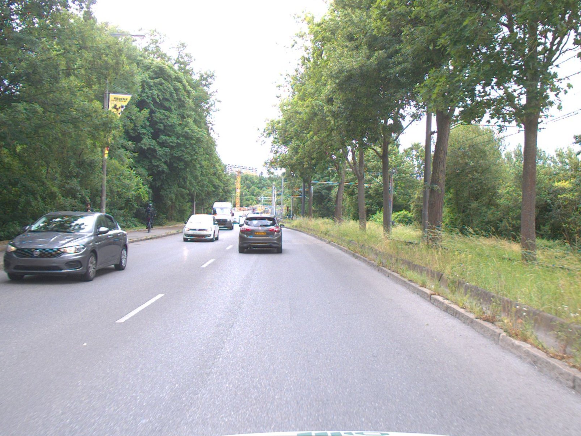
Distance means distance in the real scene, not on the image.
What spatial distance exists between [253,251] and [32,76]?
34.0 ft

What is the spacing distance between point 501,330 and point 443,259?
18.4ft

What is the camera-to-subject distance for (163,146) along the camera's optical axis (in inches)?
1959

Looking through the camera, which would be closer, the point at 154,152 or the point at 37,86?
the point at 37,86

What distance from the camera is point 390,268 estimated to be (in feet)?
50.5

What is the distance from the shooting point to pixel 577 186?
112 feet

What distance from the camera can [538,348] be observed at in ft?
20.4

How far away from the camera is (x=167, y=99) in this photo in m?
50.4

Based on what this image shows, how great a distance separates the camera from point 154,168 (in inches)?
1907

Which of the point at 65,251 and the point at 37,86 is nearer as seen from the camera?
the point at 65,251

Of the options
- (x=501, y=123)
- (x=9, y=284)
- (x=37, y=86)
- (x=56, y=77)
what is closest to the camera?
(x=9, y=284)

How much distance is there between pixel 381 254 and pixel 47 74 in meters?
14.3

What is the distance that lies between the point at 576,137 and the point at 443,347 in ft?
106

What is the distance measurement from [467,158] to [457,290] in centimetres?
4062

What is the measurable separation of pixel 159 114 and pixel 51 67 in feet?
96.3

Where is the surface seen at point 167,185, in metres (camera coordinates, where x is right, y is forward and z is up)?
(-10.57, 50.77, 2.65)

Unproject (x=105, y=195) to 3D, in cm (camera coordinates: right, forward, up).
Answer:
(-1060, 3415, 124)

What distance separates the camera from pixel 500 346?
6.95 meters

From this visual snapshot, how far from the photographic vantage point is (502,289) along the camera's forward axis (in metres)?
7.65

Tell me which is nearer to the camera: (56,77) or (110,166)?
(56,77)

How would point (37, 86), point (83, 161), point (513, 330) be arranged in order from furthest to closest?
point (83, 161), point (37, 86), point (513, 330)

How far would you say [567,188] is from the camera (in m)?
34.4

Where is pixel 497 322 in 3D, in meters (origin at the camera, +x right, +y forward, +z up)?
(2.75, 7.70, -1.33)
